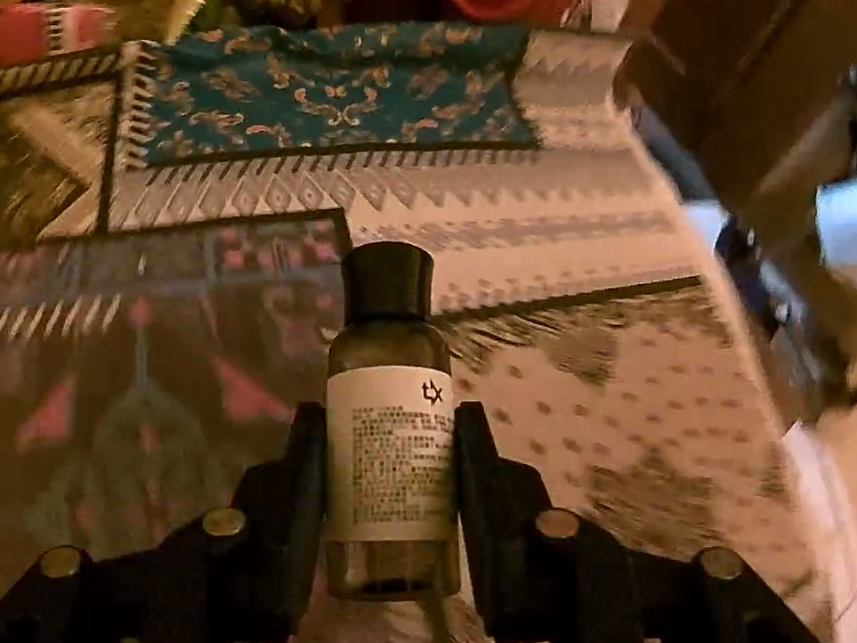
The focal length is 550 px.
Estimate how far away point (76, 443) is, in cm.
19.4
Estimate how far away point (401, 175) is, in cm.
30.2
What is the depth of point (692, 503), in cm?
23.3
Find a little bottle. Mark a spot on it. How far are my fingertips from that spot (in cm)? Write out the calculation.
Where the fingertips would meet: pixel (391, 425), depth ≈ 13.1 cm
Little bottle: pixel (393, 547), depth ≈ 9.7 cm
Ahead = object depth - fingertip depth = 9.7 - 13.1 = -3.4 cm
Right of the fingertips ≈ 0.0 cm
Down from the fingertips ≈ 1.6 cm
Distance = √(ahead² + right² + down²) = √((-3.4)² + 0.0² + 1.6²) = 3.8 cm
